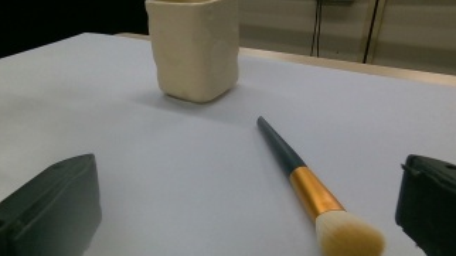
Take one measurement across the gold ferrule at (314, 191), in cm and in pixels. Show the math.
Actual span: about 1.8 cm
Edges: (301, 201), (324, 186)
Span in the image = sqrt((324 - 301)^2 + (201 - 186)^2) = 27 px
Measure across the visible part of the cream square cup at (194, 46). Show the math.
Actual span: about 9.7 cm
Edges: (152, 49), (238, 43)
Span in the image = sqrt((238 - 152)^2 + (49 - 43)^2) = 86 px
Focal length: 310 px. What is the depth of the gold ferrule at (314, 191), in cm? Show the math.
Distance from the camera = focal length * actual span / span in the image = 310 * 1.8 / 27 = 20.7 cm
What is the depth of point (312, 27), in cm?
144.0
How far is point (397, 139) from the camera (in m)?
0.277
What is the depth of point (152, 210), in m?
0.218
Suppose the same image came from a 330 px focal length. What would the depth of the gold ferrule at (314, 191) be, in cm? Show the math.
Distance from the camera = focal length * actual span / span in the image = 330 * 1.8 / 27 = 22.0 cm
